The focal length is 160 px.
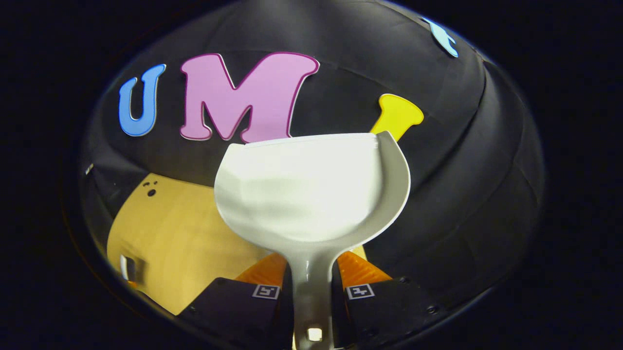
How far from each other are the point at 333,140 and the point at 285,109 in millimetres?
195

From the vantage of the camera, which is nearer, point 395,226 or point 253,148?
point 253,148

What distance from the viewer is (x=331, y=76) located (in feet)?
0.833

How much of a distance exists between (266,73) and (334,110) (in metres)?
0.177

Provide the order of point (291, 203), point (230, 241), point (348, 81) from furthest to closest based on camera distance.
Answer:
point (230, 241)
point (348, 81)
point (291, 203)

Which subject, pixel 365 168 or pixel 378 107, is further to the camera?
pixel 378 107

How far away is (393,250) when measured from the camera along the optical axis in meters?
0.591

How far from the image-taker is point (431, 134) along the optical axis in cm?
35.0

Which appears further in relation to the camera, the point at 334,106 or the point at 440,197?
the point at 440,197

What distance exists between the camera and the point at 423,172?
1.500ft

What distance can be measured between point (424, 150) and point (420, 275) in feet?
2.085

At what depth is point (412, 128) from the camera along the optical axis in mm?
342

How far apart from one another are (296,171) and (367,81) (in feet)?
0.920

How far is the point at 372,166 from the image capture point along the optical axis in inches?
6.70

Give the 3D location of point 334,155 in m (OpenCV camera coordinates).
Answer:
(0.026, -0.031, 0.179)

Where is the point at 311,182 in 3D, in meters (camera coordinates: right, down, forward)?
(-0.001, 0.005, 0.172)

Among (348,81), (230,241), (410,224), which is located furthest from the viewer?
(410,224)

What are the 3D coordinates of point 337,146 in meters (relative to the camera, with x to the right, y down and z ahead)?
(0.030, -0.044, 0.181)

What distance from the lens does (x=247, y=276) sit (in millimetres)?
82

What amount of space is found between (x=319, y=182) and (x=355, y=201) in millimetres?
46

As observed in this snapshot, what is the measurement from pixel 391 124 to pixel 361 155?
246 millimetres

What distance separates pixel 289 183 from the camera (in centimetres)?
17.4

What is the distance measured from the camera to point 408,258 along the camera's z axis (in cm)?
52.8
